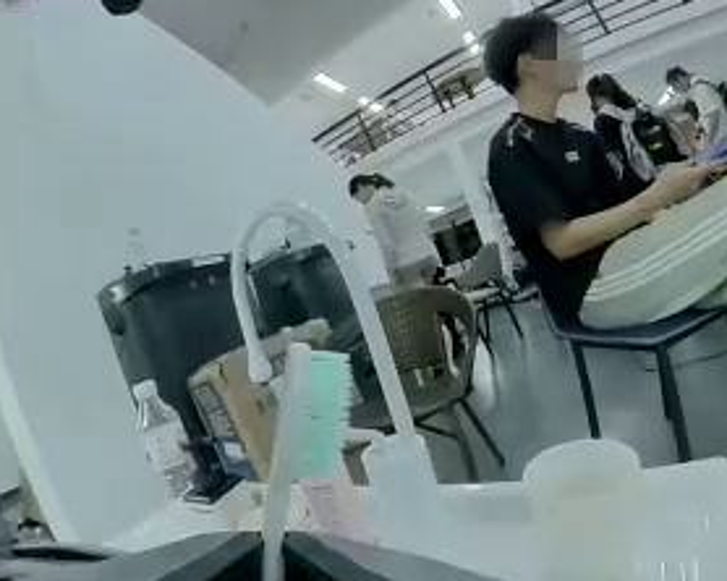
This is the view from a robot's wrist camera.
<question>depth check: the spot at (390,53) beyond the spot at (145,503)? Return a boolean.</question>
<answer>true</answer>
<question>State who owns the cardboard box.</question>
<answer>Can't tell from the photo.</answer>
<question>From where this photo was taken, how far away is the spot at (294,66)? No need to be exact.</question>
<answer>596 centimeters</answer>
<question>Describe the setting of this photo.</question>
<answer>It is a large indoor room with chairs, several people and a railed upper level.</answer>
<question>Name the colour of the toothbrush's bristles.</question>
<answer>The bristles are mint green.</answer>
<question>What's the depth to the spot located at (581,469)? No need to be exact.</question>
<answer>26 centimeters</answer>
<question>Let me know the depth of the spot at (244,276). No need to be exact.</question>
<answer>44 centimeters</answer>
